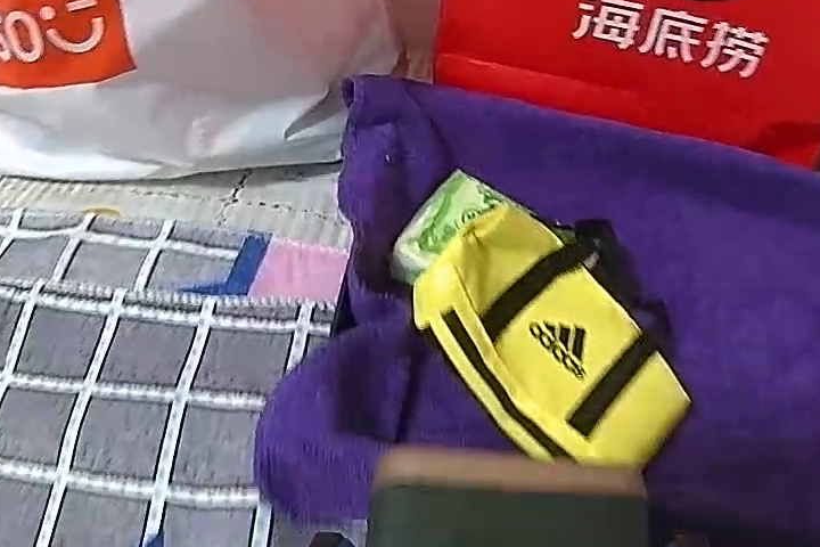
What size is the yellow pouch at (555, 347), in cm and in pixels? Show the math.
True size ≈ 10.4 cm
Edges: (460, 230), (646, 459)
Size in pixels = sqrt((646 - 460)^2 + (459 - 230)^2) = 295 px
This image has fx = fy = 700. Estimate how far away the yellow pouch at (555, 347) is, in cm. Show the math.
Depth = focal length * true size / size in pixels = 700 * 10.4 / 295 = 24.7 cm
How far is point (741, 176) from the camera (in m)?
0.355
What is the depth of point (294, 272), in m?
0.296
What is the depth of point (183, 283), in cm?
28.0
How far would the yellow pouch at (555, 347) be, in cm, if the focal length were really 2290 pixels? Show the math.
Depth = focal length * true size / size in pixels = 2290 * 10.4 / 295 = 80.7 cm
